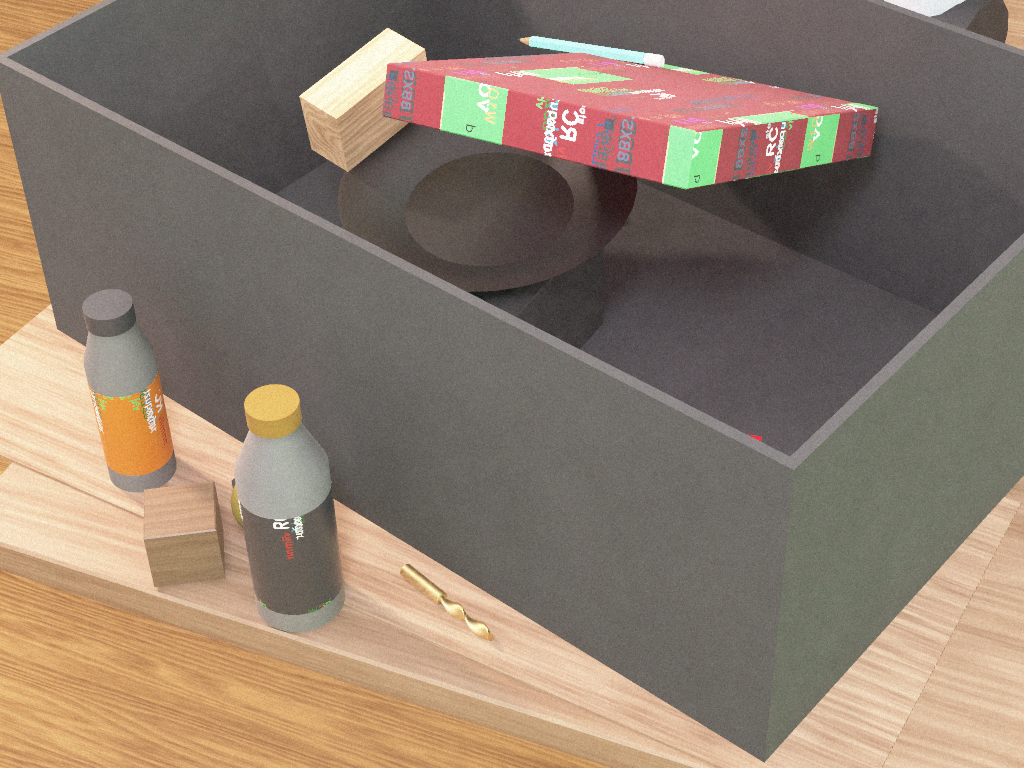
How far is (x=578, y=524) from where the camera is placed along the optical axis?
1008mm

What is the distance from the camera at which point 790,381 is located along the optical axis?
1.243 m

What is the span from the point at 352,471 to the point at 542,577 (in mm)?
151

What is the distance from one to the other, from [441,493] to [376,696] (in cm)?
88.5

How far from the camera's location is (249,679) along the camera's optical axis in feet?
6.386

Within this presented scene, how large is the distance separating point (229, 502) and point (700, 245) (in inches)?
16.04

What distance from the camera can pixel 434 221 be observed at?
1.232m

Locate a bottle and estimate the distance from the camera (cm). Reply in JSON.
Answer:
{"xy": [288, 514], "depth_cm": 102.7}

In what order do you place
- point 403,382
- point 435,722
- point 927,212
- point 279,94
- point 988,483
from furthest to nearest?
point 435,722 → point 279,94 → point 927,212 → point 988,483 → point 403,382

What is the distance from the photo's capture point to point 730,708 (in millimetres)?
1004

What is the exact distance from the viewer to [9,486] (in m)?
1.194

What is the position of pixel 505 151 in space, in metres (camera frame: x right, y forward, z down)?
(-0.004, 1.274, -0.160)

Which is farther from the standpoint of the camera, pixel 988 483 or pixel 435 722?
pixel 435 722

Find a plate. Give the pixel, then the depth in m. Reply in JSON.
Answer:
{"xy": [482, 208], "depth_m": 1.237}

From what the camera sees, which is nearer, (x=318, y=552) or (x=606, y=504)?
(x=606, y=504)

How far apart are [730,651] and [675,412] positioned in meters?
0.151

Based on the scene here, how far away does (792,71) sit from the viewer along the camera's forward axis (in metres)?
1.264

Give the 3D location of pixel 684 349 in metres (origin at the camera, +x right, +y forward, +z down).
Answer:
(0.118, 1.271, -0.024)

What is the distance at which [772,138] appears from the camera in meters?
1.089
